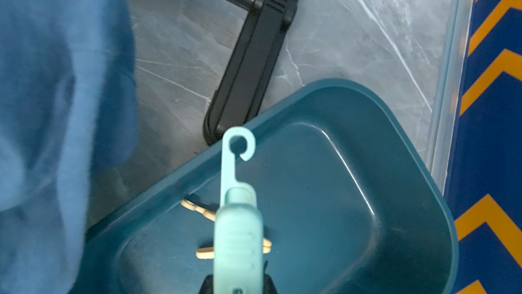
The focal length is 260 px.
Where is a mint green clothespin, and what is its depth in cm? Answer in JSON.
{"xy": [239, 220], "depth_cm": 6.8}
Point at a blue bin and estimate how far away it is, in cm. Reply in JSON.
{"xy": [358, 221], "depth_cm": 23.4}
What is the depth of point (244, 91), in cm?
19.5
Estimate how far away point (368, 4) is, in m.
0.274
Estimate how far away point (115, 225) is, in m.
0.147
